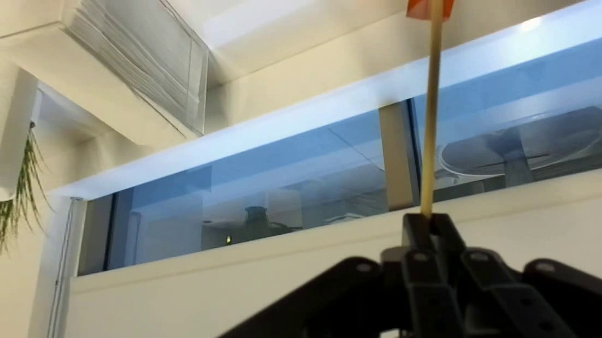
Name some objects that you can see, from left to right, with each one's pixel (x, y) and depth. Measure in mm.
- white air conditioner: [18, 90]; 565 mm
- green plant: [23, 207]; 752 mm

